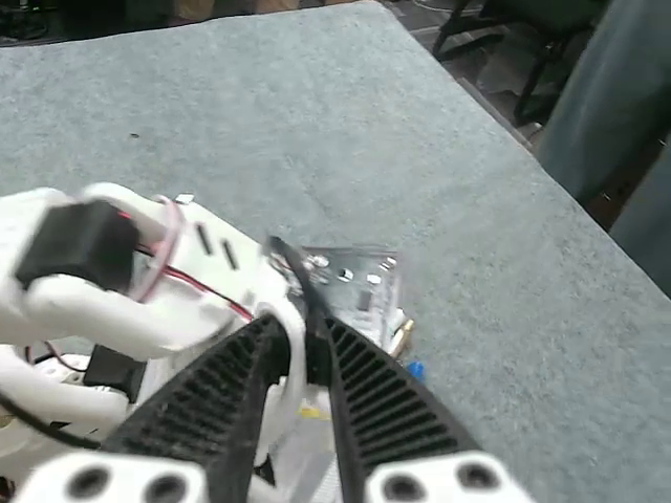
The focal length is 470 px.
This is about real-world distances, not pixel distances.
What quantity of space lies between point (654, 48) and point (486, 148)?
35.3 cm

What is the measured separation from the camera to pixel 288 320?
0.133 meters

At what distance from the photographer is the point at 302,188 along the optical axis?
52.2 centimetres

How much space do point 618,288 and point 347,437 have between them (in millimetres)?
522

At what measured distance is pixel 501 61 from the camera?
1807 millimetres

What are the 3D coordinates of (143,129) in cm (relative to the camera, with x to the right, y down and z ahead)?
(-20.8, -13.0, 53.5)

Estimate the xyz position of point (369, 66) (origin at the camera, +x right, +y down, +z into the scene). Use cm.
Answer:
(5.7, -25.4, 67.5)

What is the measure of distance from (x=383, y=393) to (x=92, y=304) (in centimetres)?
10.4

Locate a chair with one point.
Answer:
[556,15]

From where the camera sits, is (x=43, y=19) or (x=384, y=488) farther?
(x=43, y=19)

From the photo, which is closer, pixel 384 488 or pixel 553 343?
pixel 384 488

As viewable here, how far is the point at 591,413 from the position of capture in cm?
42.5

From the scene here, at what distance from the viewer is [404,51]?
2.328 feet

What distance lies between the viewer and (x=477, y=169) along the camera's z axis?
1.925 feet

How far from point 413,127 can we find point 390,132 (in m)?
0.035

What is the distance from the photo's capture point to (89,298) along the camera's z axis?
154 mm

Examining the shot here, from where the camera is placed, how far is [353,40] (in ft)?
2.317
